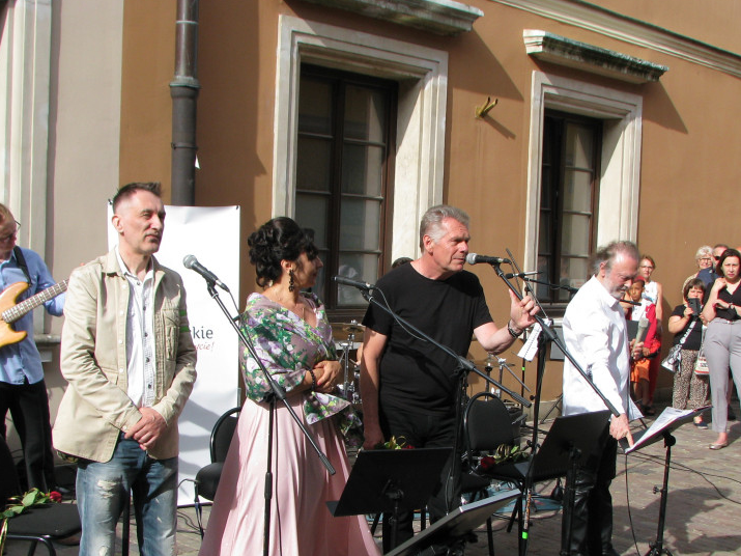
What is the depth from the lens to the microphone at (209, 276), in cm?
369.9
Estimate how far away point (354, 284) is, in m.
4.445
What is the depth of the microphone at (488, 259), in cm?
459.4
